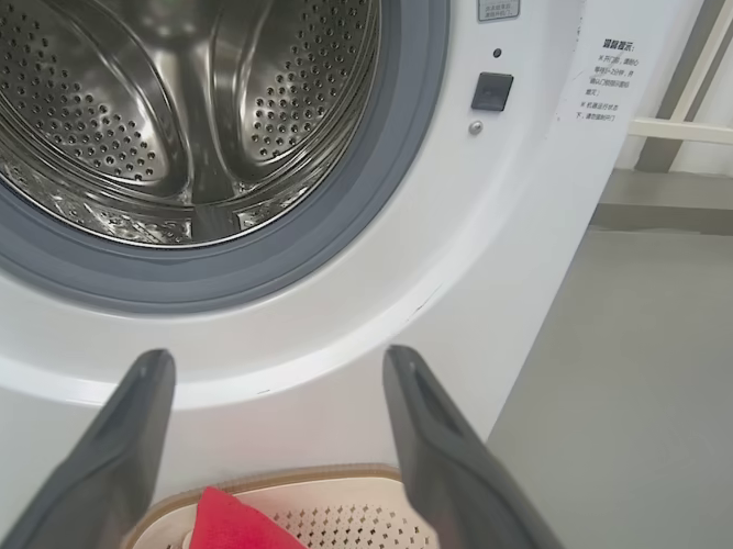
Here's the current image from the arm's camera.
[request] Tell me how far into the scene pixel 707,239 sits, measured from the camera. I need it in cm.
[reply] Depth: 134.5 cm.
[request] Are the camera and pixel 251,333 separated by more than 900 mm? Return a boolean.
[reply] False
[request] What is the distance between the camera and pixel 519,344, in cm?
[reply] I'd say 45.4 cm.
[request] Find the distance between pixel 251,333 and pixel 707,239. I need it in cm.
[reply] Roughly 128.2 cm in a straight line.
